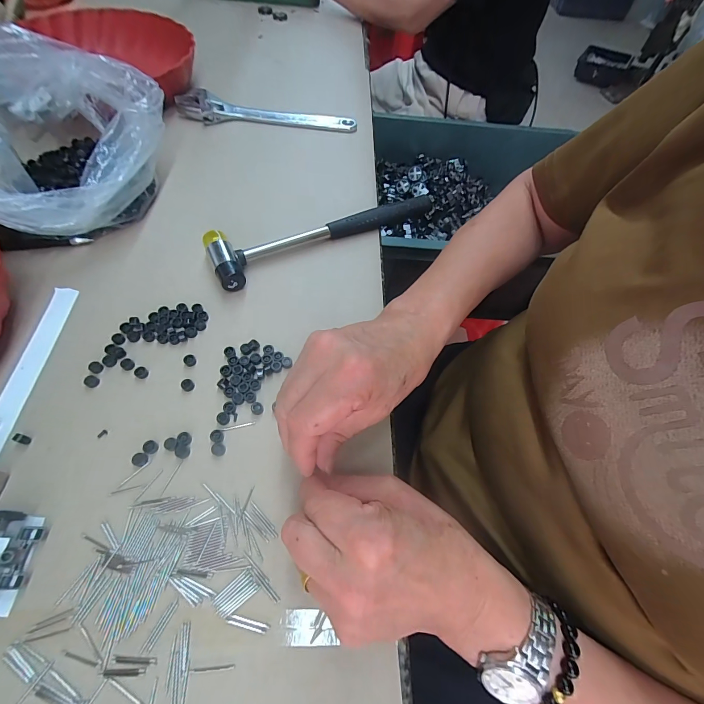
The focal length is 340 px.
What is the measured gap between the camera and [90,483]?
0.232 m

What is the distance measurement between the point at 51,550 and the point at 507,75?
112.2cm

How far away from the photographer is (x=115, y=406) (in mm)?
260

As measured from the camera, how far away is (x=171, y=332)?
0.949 feet

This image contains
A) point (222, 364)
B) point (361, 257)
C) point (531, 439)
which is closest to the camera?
point (531, 439)

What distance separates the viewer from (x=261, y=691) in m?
0.186

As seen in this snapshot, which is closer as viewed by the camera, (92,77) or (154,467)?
(154,467)

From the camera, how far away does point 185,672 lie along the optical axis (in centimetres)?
18.8

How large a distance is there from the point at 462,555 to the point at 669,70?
315 mm

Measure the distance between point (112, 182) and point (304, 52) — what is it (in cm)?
62.5

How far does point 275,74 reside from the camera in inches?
29.72

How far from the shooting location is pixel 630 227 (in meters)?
0.200

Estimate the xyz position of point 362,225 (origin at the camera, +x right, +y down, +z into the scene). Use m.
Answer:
(0.012, -0.136, 0.367)

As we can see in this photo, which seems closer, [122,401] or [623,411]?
[623,411]

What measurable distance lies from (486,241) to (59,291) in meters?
0.386

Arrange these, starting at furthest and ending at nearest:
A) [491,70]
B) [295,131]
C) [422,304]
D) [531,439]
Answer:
[491,70], [295,131], [422,304], [531,439]

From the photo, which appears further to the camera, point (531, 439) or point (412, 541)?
point (531, 439)

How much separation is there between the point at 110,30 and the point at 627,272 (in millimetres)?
735

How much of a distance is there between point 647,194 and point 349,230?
9.64 inches

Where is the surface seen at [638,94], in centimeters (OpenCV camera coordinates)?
(18.8, -16.9, 22.4)

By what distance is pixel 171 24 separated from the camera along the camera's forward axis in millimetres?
493

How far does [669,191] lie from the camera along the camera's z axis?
0.594 feet

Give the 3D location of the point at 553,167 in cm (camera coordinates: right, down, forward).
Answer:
(16.2, -14.8, 27.5)
